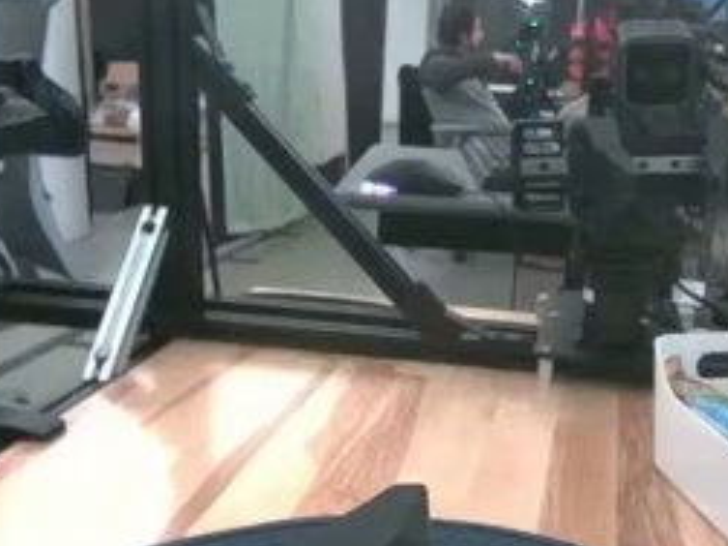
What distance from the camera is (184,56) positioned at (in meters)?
0.793

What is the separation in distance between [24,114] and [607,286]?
0.551m

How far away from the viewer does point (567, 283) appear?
82.4 cm

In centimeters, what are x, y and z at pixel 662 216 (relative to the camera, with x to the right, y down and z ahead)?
(22.9, -4.5, 70.6)

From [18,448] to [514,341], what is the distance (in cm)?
37.3

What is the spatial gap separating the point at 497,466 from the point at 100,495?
22.8 cm

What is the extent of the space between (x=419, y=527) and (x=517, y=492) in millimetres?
472

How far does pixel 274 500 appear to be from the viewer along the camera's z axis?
1.784 feet

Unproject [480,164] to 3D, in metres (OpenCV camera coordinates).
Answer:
(0.179, -0.162, 1.436)

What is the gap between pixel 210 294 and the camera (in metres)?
0.894

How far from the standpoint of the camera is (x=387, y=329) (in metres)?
0.829

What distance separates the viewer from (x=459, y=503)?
53.5cm

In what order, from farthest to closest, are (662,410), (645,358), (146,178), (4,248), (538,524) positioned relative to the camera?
(4,248) > (146,178) > (645,358) > (662,410) > (538,524)

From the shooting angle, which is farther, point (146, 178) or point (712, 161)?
point (146, 178)

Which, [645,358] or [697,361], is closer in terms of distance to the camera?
[697,361]

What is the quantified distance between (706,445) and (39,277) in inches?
26.01

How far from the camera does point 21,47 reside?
2.542 metres

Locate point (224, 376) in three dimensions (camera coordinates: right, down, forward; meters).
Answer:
(-0.101, 0.080, 0.755)

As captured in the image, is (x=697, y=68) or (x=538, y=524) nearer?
(x=538, y=524)

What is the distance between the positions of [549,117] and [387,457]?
9.31 inches

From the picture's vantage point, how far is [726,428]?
54.4 centimetres

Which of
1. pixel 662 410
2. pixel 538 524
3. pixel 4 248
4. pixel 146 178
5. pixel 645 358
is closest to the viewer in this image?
pixel 538 524

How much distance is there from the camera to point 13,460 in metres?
0.601
